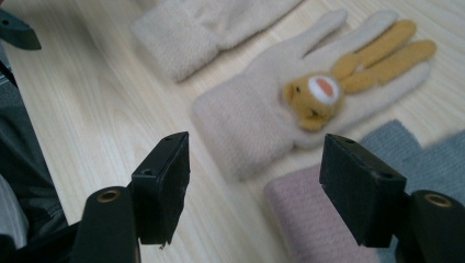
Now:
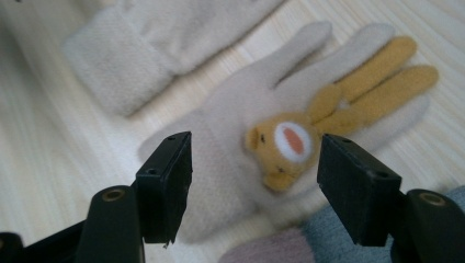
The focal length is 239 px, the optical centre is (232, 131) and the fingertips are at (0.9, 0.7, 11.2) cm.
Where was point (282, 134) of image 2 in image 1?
[315, 83]
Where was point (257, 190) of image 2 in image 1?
[294, 131]
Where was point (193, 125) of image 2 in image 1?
[238, 84]
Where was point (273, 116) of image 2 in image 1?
[304, 76]
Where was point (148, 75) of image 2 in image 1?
[200, 47]
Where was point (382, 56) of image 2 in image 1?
[389, 34]
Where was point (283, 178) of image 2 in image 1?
[316, 121]
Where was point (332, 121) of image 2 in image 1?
[353, 79]
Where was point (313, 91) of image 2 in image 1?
[335, 58]
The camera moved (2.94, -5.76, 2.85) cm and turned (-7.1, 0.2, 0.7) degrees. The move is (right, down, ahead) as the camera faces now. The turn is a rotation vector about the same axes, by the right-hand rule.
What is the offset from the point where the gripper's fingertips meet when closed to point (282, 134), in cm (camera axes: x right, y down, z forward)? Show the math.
Same point in image 1: (315, 83)
Lens distortion: small
Without the rotation = (315, 83) rotated by (7.1, -0.2, -0.7) degrees = (316, 50)
Shift in y = 50 - 134 = -84 px
Pixels from centre = 50 - 131 = -81 px
Depth = (focal length · move down - pixels from centre · move ahead) / shift = (239 · (-5.76) - (-81) · 2.85) / (-84) = (-1376.64 - (-230.85)) / (-84) = -1145.79 / (-84) = 13.6 cm
Right of the camera = (x - centre x) · depth / focal length = (282 - 232) · 13.6 / 239 = 2.8 cm
Down from the camera = (y - centre y) · depth / focal length = (134 - 131) · 13.6 / 239 = 0.2 cm
Offset = (right, down, depth) - fingertips = (2.8, 0.2, 13.6) - (0.9, 0.7, 11.2) = (1.9, -0.5, 2.4) cm
Between the fingers? no
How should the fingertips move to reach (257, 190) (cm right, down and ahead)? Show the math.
Same point in image 1: (294, 131)
Lens distortion: small
Without the rotation = (294, 131) rotated by (7.1, -0.2, -0.7) degrees = (293, 100)
Shift in y = 100 - 190 = -90 px
Pixels from centre = 100 - 131 = -31 px
Depth = (focal length · move down - pixels from centre · move ahead) / shift = (239 · (-5.76) - (-31) · 2.85) / (-90) = (-1376.64 - (-88.35)) / (-90) = -1288.29 / (-90) = 14.3 cm
Right of the camera = (x - centre x) · depth / focal length = (257 - 232) · 14.3 / 239 = 1.5 cm
Down from the camera = (y - centre y) · depth / focal length = (190 - 131) · 14.3 / 239 = 3.5 cm
Offset = (right, down, depth) - fingertips = (1.5, 3.5, 14.3) - (0.9, 0.7, 11.2) = (0.6, 2.8, 3.1) cm
Between the fingers? no
